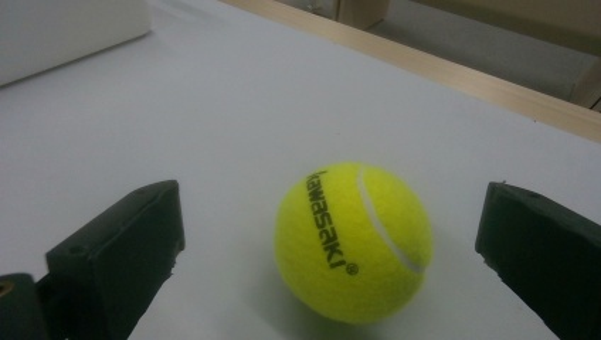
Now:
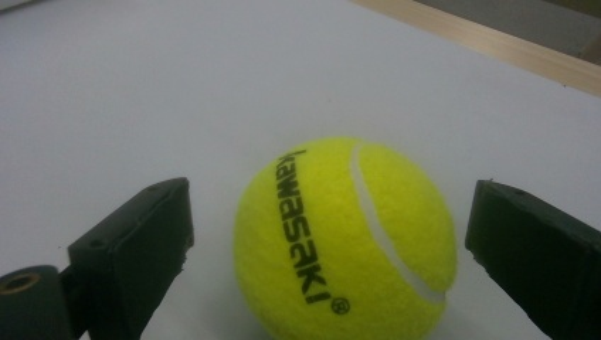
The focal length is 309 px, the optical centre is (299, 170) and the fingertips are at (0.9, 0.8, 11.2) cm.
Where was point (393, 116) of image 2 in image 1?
[392, 147]
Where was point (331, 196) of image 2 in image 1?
[345, 199]
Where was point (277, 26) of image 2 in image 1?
[294, 71]
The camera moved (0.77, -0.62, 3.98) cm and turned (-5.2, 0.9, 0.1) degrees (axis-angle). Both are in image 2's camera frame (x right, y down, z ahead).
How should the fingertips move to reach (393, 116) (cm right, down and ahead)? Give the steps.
In image 1: (392, 147)
Lens distortion: small
Without the rotation = (392, 147) rotated by (5.2, -0.9, -0.1) degrees = (388, 119)
Parallax in x = 388 - 393 = -5 px, too small to triangulate
Estimated depth ≈ 18.9 cm
Right of the camera = (x - centre x) · depth / focal length = (393 - 299) · 18.9 / 309 = 5.7 cm
Down from the camera = (y - centre y) · depth / focal length = (116 - 170) · 18.9 / 309 = -3.3 cm
Offset = (right, down, depth) - fingertips = (5.7, -3.3, 18.9) - (0.9, 0.8, 11.2) = (4.8, -4.1, 7.7) cm
Between the fingers? no
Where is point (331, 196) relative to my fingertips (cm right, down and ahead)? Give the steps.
In image 1: (345, 199)
Lens distortion: small
Without the rotation = (345, 199) rotated by (5.2, -0.9, -0.1) degrees = (340, 171)
Parallax in y = 171 - 196 = -25 px
Pixels from centre = 171 - 170 = 1 px
Depth = (focal length · move down - pixels from centre · move ahead) / parallax = (309 · (-0.62) - 1 · 3.98) / (-25) = (-191.58 - 3.98) / (-25) = -195.56 / (-25) = 7.8 cm
Right of the camera = (x - centre x) · depth / focal length = (331 - 299) · 7.8 / 309 = 0.8 cm
Down from the camera = (y - centre y) · depth / focal length = (196 - 170) · 7.8 / 309 = 0.7 cm
Offset = (right, down, depth) - fingertips = (0.8, 0.7, 7.8) - (0.9, 0.8, 11.2) = (-0.1, -0.1, -3.4) cm
Between the fingers? maybe
